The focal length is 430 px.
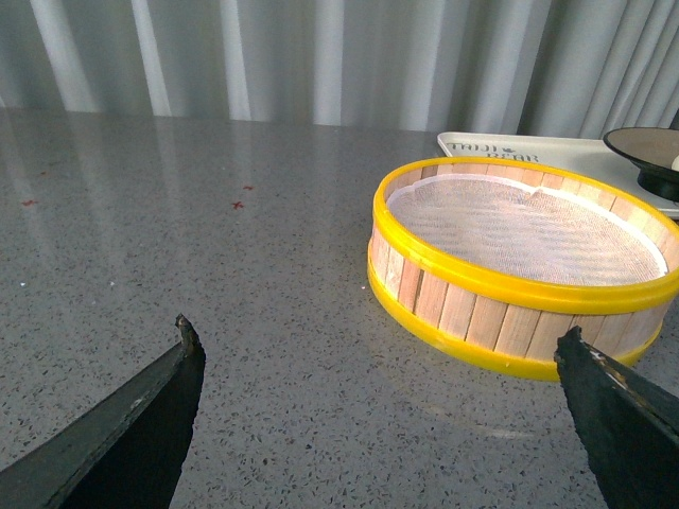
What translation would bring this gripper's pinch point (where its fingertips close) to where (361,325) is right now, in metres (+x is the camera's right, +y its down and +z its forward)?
(0.007, 0.023, 0.192)

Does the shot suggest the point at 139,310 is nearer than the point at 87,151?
Yes

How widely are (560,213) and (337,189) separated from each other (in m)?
0.237

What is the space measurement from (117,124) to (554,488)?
2.526ft

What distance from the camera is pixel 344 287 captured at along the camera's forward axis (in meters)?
0.331

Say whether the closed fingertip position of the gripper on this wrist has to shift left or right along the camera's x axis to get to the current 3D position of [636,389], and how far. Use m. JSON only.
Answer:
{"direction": "right", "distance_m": 0.046}

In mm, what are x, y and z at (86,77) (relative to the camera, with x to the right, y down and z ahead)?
(-426, -309, 708)

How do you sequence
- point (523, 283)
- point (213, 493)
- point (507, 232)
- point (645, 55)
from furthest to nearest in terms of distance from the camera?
point (645, 55) → point (507, 232) → point (523, 283) → point (213, 493)

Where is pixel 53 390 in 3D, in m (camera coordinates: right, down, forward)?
(-0.160, 0.073, 0.236)

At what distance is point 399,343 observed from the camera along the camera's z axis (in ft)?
0.921

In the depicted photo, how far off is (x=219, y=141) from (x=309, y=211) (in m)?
0.282

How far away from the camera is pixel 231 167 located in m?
0.547

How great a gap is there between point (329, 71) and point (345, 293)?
0.492 metres

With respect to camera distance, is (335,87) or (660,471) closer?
(660,471)

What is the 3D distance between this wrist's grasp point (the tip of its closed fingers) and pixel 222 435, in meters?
0.149

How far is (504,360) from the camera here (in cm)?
25.3

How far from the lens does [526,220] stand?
0.380m

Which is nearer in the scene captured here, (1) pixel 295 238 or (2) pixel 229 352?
(2) pixel 229 352

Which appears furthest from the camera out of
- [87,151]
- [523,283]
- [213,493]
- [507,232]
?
[87,151]

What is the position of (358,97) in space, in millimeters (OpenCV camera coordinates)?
(32, -278, 716)

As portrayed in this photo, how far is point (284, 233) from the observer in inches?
15.81

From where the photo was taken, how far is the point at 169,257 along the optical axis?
1.177 feet

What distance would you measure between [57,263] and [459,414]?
1.073 feet

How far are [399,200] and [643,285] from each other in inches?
7.35

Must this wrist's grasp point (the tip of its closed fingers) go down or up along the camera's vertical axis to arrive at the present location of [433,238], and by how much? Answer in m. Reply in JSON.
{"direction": "up", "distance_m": 0.040}

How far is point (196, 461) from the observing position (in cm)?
20.3

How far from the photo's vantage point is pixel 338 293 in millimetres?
324
